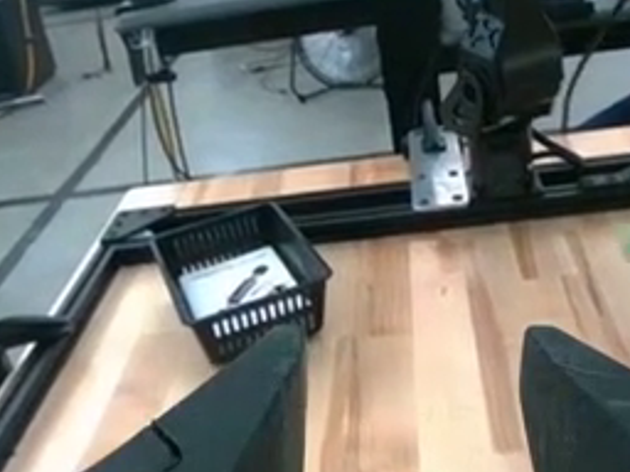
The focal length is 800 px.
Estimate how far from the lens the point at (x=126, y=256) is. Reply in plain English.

0.70m from the camera.

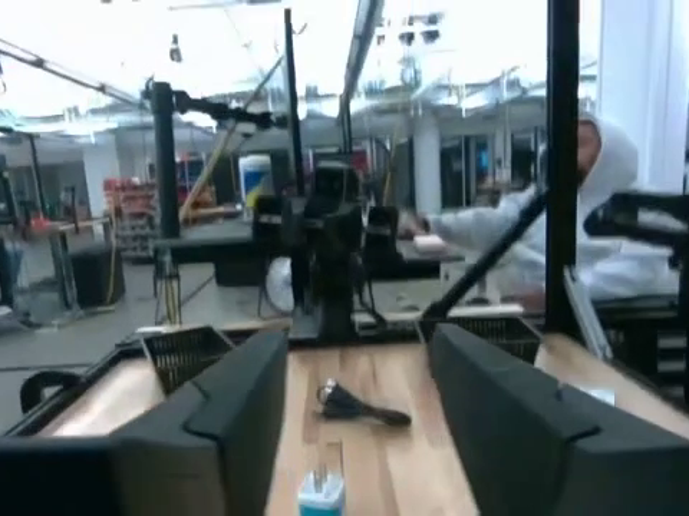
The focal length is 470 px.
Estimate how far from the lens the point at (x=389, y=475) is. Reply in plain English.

0.37m from the camera.

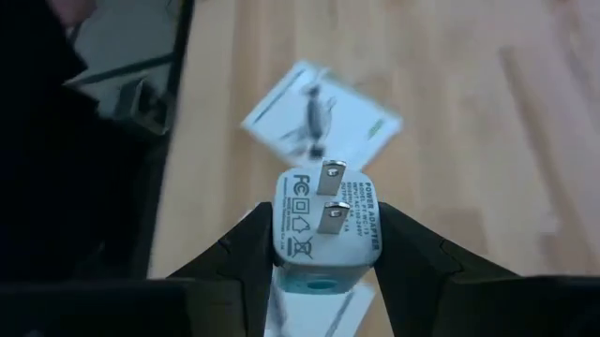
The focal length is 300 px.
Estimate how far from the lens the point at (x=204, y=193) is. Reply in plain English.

0.29m from the camera.

